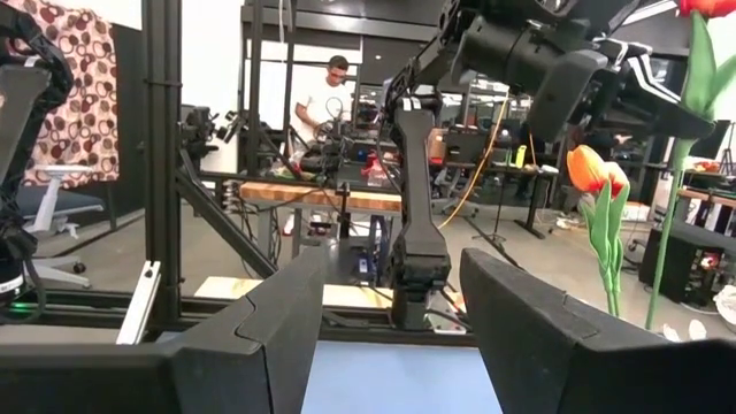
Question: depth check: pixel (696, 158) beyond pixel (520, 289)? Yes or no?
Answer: yes

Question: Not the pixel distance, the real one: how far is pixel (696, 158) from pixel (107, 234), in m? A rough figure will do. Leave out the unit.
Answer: 5.17

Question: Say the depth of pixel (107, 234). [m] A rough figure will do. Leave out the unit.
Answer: 3.03

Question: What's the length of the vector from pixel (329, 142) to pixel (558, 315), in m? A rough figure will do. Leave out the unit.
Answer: 1.79

